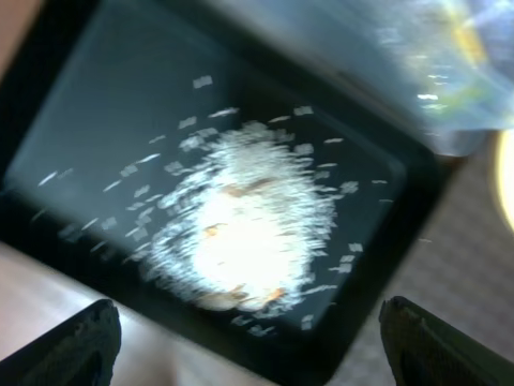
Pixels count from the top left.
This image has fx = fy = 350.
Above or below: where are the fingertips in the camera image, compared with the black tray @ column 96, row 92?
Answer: below
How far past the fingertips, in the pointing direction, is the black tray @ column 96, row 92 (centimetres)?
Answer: 17.3
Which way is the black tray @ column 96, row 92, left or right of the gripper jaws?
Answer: left
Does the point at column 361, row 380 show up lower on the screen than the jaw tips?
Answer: yes
